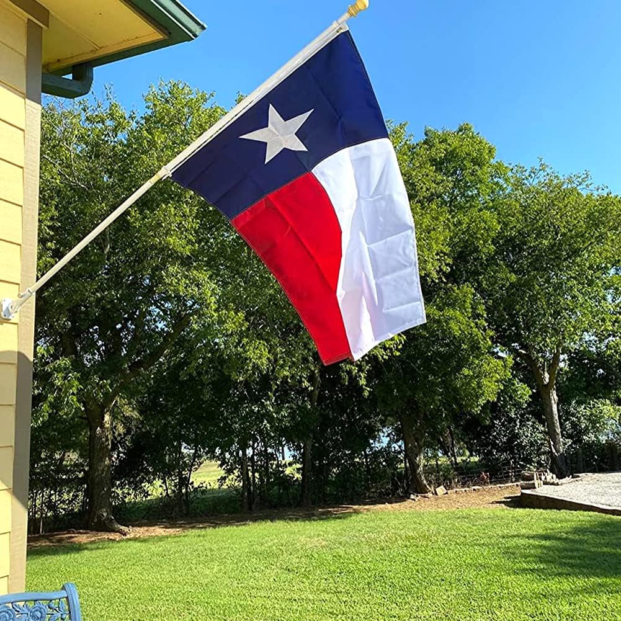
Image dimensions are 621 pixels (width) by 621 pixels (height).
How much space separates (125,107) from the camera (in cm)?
1225

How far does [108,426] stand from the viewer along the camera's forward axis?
14.2 metres

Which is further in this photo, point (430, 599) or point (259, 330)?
point (259, 330)

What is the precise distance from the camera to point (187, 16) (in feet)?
11.8

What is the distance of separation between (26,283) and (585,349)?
2279cm

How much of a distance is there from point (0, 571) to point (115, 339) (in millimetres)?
10740

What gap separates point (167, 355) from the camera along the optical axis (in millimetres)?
14859

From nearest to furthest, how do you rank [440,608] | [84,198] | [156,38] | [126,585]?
[156,38] → [440,608] → [126,585] → [84,198]

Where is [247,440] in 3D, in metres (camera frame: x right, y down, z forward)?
(-1.82, 3.77, 17.44)

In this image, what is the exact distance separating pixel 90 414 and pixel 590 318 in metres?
15.5

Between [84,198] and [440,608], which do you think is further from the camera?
[84,198]

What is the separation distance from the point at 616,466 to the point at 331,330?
22.3 m

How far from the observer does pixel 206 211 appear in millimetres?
12391

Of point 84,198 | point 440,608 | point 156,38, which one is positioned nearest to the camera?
point 156,38

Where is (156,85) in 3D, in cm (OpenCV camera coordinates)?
(-306, -446, 1188)

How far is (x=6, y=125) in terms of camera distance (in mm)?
3176

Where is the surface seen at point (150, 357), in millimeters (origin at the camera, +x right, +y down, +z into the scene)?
(-3526, 1039, 13211)

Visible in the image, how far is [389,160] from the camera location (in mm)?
3818

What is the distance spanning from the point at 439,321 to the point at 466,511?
4.73 meters

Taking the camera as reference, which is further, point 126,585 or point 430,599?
point 126,585

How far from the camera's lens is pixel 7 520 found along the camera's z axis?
2.96m

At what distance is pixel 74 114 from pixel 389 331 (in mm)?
9811

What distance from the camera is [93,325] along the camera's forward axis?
523 inches
